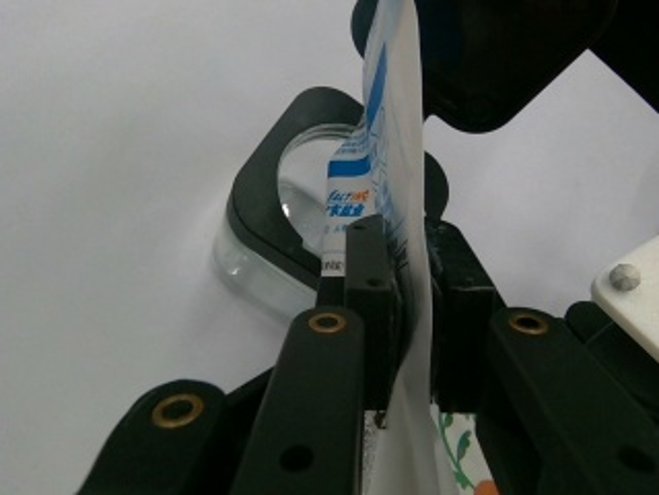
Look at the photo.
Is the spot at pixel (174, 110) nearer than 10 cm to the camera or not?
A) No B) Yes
A
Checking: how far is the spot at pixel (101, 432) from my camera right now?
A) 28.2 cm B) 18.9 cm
B
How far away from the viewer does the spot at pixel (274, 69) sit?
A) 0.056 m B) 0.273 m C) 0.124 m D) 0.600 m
B
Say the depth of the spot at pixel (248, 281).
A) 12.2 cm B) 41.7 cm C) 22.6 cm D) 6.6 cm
C
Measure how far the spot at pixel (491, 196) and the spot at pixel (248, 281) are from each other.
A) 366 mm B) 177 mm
B
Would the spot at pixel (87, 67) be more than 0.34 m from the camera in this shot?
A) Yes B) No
B
